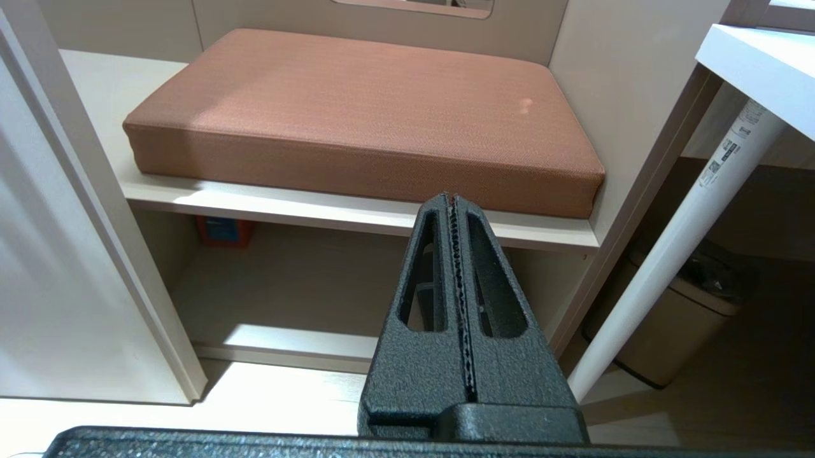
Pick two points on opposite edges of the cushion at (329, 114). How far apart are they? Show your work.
True size ~ 66.3 cm
Endpoints: (149, 96), (589, 142)
Size in pixels = sqrt((589 - 149)**2 + (142 - 96)**2) = 442 px
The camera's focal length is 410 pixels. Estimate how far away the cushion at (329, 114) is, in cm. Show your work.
Depth = focal length * true size / size in pixels = 410 * 66.3 / 442 = 61.5 cm
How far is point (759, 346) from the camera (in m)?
1.008
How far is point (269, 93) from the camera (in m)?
0.635
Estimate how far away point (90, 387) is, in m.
0.721
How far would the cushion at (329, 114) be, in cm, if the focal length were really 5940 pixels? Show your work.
Depth = focal length * true size / size in pixels = 5940 * 66.3 / 442 = 891.0 cm
